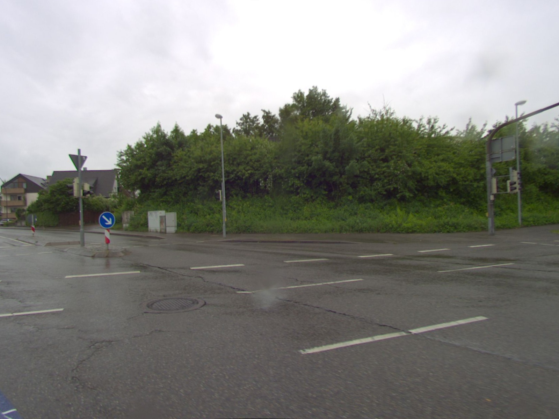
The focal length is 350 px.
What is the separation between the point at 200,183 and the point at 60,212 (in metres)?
22.5

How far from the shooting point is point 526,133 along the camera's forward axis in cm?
3066

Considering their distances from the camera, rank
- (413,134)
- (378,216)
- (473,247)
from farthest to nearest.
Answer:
1. (413,134)
2. (378,216)
3. (473,247)

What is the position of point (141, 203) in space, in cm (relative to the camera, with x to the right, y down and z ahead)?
(-1321, -57, 3259)

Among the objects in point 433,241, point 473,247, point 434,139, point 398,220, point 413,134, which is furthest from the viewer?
point 434,139

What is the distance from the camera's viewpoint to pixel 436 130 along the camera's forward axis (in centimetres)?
3199

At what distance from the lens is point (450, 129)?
2782cm

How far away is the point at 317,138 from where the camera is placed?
29701 millimetres

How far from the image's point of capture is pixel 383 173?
25.8m

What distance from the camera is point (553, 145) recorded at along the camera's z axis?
1261 inches

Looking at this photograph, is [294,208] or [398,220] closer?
[398,220]

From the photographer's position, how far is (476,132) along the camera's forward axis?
3022cm

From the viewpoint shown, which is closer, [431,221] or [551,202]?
[431,221]

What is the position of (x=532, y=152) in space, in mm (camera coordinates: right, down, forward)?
(20149, -4448, 29257)

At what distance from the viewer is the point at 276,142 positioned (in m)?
29.2

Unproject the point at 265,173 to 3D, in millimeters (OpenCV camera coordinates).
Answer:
(-1053, -2647, 25899)

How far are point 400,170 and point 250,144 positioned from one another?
11.4 m

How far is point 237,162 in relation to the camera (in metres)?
26.9

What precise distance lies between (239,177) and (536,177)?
23.4 m

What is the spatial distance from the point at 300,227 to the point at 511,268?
1375 centimetres

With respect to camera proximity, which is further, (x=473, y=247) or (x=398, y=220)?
(x=398, y=220)

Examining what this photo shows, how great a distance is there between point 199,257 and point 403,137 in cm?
1880

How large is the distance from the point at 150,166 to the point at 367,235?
2050cm
